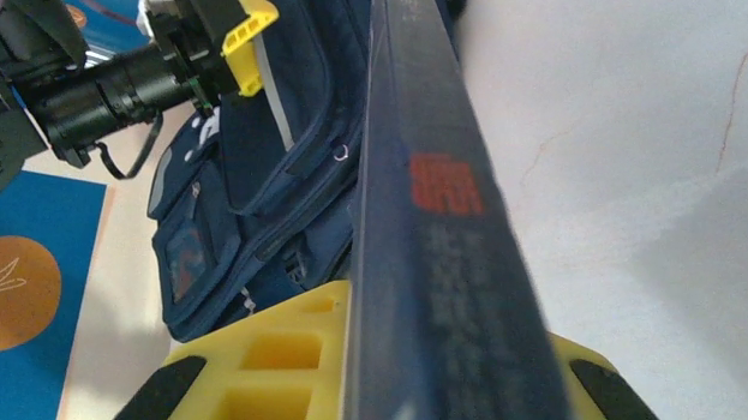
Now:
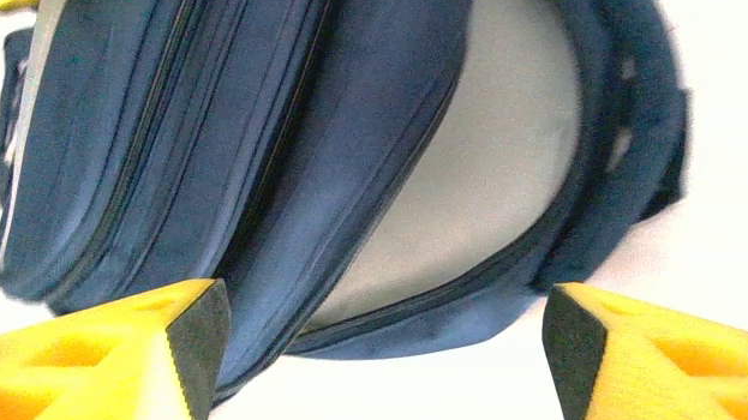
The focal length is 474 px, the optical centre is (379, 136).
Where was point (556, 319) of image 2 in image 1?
on the gripper
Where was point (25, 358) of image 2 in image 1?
on the gripper
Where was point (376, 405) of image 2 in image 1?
out of view
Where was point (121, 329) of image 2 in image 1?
on the gripper
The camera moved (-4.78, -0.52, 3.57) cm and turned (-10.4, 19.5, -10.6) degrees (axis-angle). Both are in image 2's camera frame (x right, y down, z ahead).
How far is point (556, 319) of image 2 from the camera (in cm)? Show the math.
In image 1: it moves with the camera, so can't triangulate
Depth by eye ≈ 8.9 cm
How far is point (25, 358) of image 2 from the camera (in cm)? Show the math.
In image 1: it moves with the camera, so can't triangulate
Depth by eye ≈ 6.3 cm
